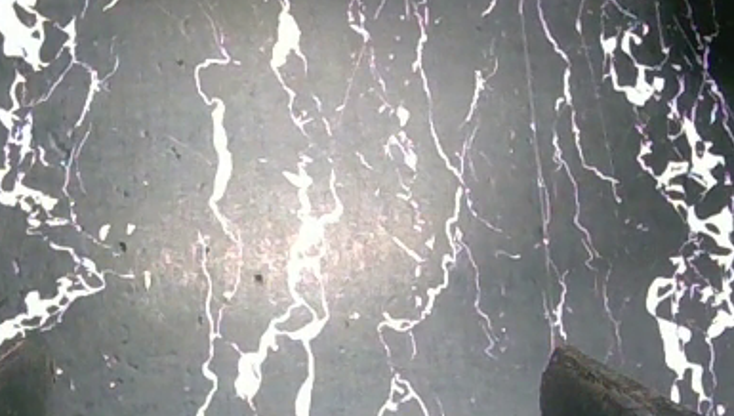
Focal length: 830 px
Input: How far from pixel (239, 386) is the bare marble table @ (296, 397), in millimeters? Roughly is fine.
Output: 27
Input: What depth would a depth sensor at the camera report for the bare marble table @ (296, 397), in millimeters? Roughly is fine.
Output: 375
Input: Depth reading at pixel (248, 84), in millimeters? Roughly is fine.
Output: 396
Input: Please give distance of pixel (252, 128) from pixel (248, 84). (in millimeters) Roughly is fine.
Output: 22
